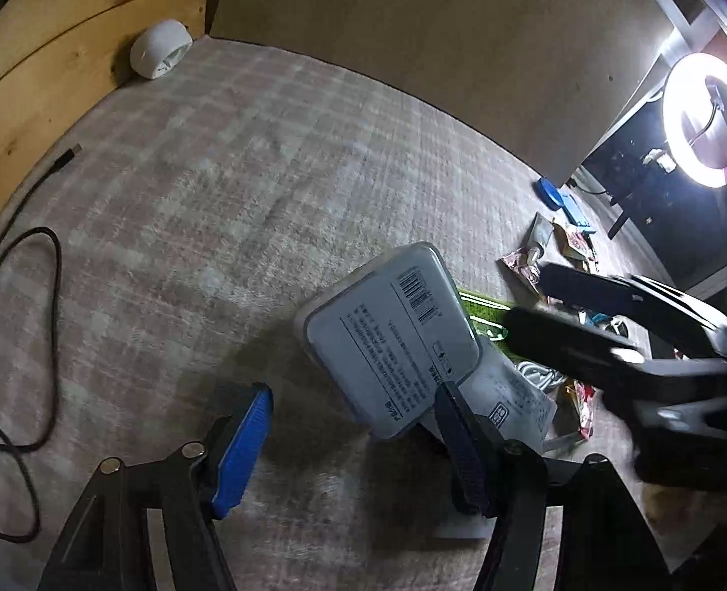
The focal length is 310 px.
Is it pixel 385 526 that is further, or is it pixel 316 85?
pixel 316 85

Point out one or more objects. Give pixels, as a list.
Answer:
- tilted grey rounded plastic box (391, 337)

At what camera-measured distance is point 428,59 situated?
0.255 m

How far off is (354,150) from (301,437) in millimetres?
195

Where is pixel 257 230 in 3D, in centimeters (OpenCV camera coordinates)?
(-5.7, -3.5, 15.7)

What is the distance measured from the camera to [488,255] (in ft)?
0.721

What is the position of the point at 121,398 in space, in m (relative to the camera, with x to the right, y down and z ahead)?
(-0.106, 0.044, 0.098)

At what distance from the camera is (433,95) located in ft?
0.961

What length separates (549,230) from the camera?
11.29 inches

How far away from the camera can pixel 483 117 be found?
302 mm

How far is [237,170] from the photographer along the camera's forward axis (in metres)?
0.168

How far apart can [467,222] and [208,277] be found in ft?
0.614

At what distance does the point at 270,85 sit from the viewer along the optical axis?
21.9 cm

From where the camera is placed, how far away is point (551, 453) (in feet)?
0.553

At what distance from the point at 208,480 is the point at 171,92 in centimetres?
27.6

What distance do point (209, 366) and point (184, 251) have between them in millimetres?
60

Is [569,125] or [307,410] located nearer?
[307,410]

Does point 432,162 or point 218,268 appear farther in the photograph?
point 432,162
